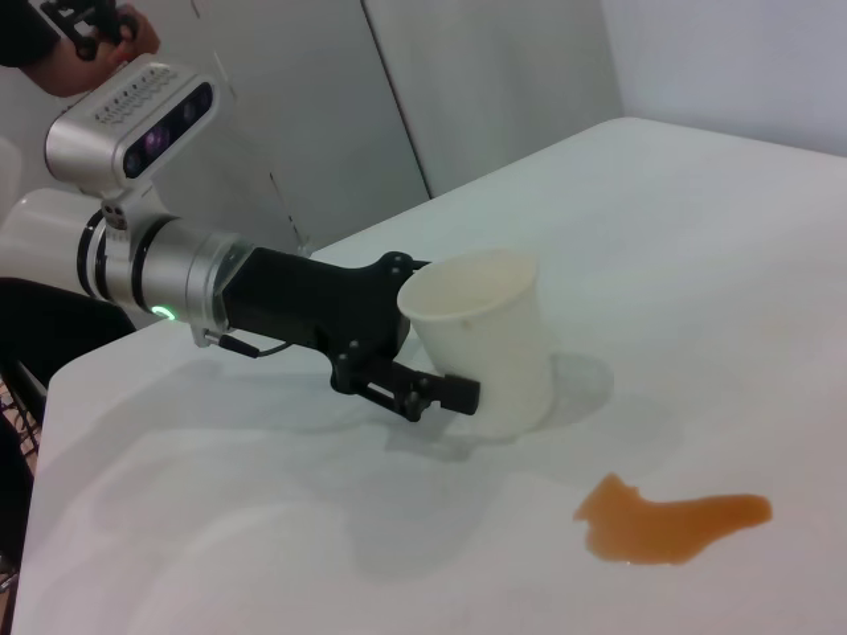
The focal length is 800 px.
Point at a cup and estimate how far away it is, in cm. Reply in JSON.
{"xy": [442, 303], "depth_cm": 41.9}
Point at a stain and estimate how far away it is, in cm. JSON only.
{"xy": [633, 529], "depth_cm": 33.3}
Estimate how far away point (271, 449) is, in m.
0.47
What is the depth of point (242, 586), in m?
0.38
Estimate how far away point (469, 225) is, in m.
0.69
